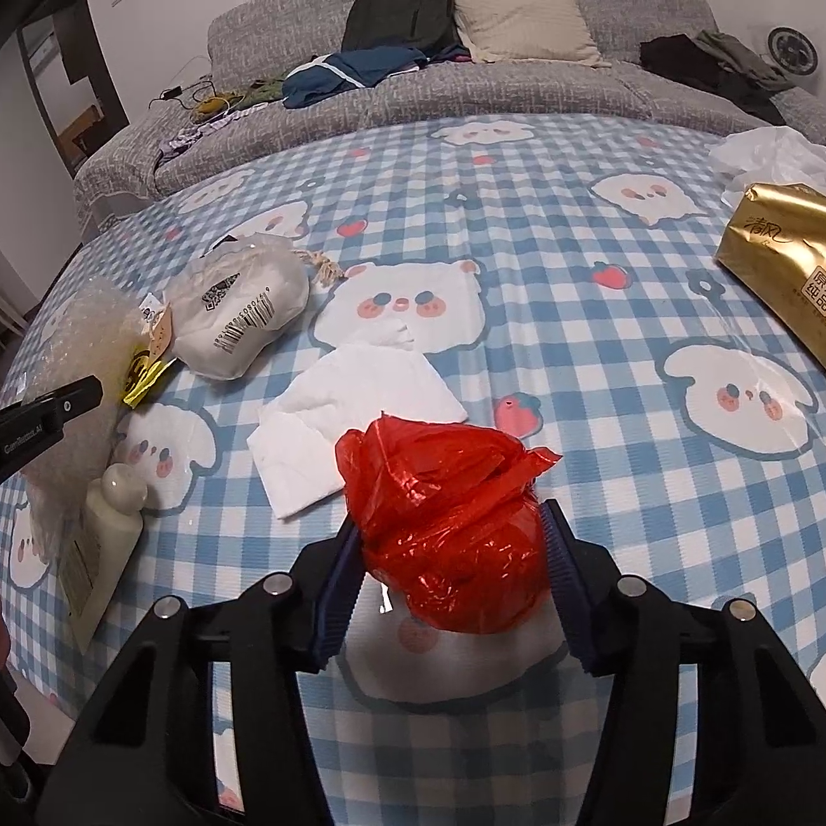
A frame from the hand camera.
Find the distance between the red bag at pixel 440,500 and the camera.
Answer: approximately 92 millimeters
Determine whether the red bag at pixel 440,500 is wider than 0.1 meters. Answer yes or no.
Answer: no
